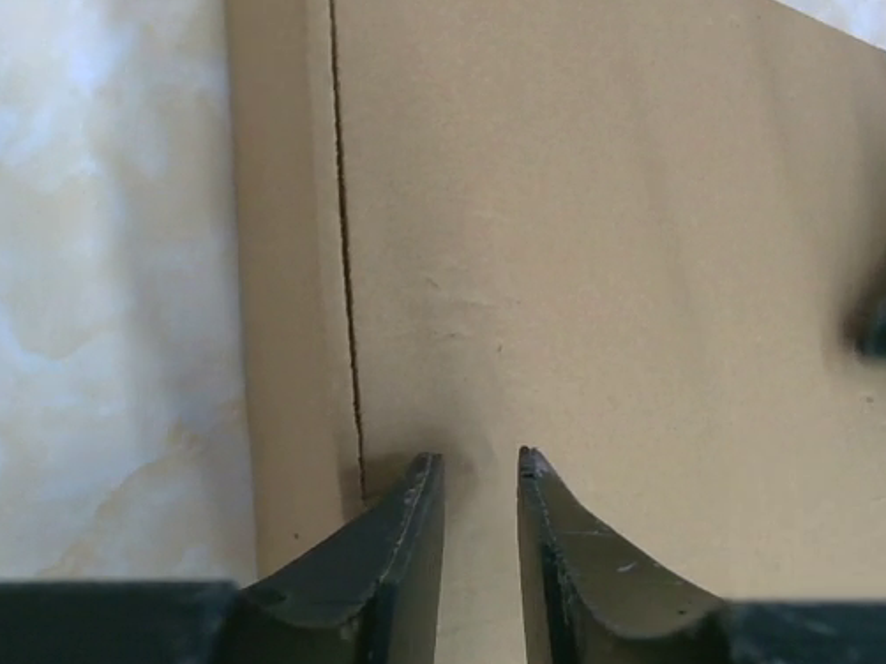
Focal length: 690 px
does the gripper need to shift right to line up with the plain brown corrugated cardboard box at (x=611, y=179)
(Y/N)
Y
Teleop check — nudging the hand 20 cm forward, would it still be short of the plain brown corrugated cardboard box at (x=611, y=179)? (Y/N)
N
